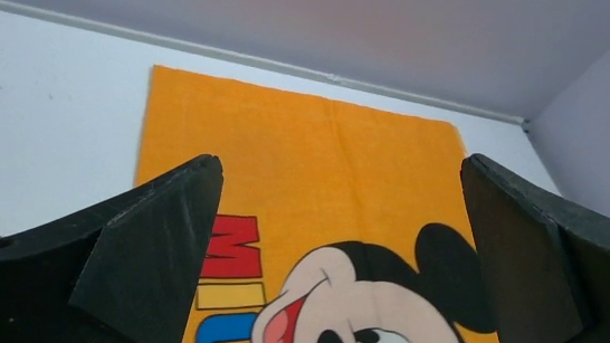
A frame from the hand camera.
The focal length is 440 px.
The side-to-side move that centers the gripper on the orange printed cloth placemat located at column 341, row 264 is 1.5 centimeters left.
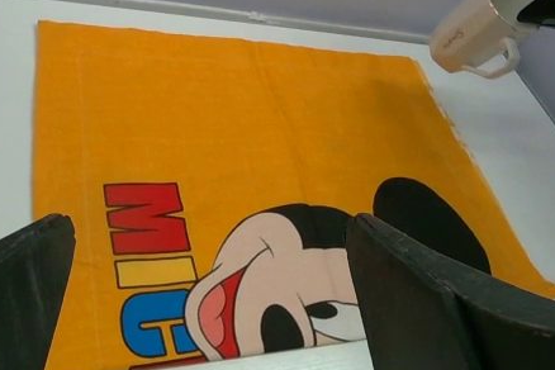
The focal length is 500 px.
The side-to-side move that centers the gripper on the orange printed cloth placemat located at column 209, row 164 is 1.4 centimeters left.
